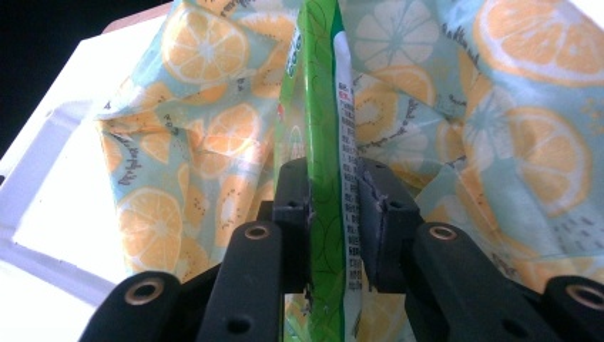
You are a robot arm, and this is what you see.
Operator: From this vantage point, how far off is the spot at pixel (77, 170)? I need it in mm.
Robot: Approximately 393 millimeters.
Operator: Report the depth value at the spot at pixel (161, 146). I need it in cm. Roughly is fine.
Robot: It's about 20 centimeters away.
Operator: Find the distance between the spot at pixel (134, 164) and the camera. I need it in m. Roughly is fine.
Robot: Approximately 0.18 meters.
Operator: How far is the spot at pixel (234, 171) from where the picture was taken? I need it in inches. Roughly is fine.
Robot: Somewhere near 9 inches.
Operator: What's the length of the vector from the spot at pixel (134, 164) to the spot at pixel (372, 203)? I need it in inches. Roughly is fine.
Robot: I'd say 6 inches.
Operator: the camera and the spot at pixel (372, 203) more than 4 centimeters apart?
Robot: Yes
